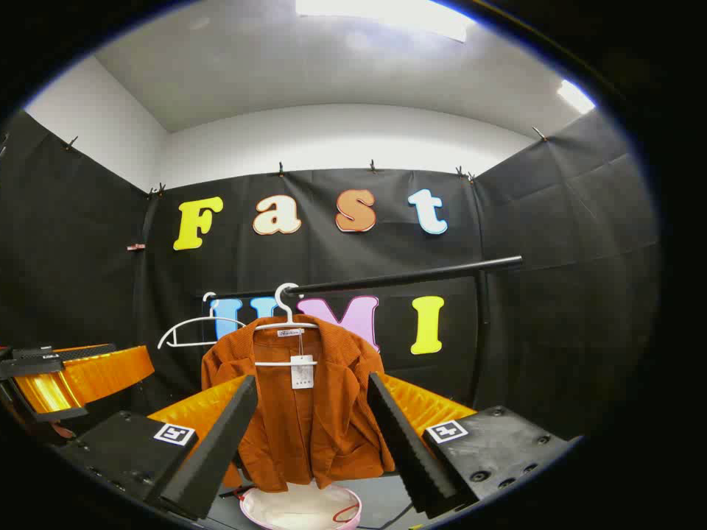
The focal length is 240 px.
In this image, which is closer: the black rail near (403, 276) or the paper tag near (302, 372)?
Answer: The black rail.
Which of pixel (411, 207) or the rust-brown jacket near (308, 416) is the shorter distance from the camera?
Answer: The rust-brown jacket near (308, 416).
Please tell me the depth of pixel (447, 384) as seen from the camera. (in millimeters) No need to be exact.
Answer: Around 935 millimeters.
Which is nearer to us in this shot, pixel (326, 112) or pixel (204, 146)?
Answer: Pixel (204, 146).
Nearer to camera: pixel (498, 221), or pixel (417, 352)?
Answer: Pixel (417, 352).
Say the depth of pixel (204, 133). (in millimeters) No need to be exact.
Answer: Around 1509 millimeters.
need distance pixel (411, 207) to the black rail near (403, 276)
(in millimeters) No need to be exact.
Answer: Around 923 millimeters.
